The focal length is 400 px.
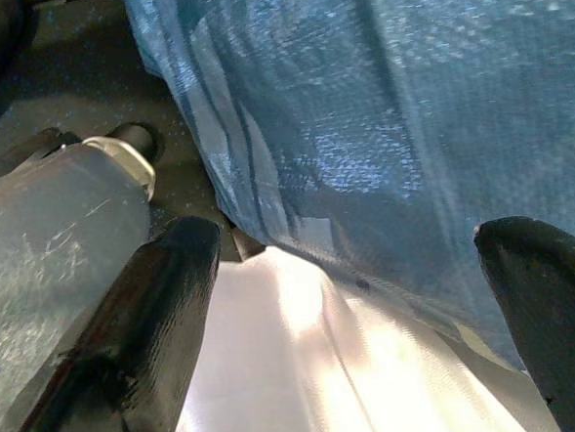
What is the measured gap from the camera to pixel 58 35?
55.2 cm

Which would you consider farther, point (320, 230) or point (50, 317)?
point (320, 230)

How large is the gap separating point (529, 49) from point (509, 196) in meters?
0.05

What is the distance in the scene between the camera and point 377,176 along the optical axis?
0.18m

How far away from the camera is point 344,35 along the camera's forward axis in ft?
0.50

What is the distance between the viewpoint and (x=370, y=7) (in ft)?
0.44

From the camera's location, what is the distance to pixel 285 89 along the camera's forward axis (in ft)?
0.67

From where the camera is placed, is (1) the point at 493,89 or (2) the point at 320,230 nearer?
(1) the point at 493,89

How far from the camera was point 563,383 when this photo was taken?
0.07 m

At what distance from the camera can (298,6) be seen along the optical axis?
6.43 inches

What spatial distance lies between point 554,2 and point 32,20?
0.64 meters

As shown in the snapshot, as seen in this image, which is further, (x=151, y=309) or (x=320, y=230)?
(x=320, y=230)

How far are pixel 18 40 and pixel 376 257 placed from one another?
1.943 ft

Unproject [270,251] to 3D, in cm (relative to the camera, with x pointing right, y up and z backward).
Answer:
(-1.4, -3.0, -33.3)

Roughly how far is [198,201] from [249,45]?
448 millimetres

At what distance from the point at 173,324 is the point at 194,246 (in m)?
0.02

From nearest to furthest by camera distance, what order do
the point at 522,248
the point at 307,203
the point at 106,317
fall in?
the point at 106,317
the point at 522,248
the point at 307,203

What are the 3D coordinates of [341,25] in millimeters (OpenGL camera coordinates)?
(21, 73, -150)

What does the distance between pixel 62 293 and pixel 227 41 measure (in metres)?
0.16

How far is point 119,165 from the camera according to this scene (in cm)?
27.1

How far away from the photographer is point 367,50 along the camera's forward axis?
0.15 meters

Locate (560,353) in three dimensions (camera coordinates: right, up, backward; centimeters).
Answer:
(5.0, -2.5, -7.2)

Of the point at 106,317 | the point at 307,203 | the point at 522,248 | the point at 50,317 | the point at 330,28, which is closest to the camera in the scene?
the point at 106,317
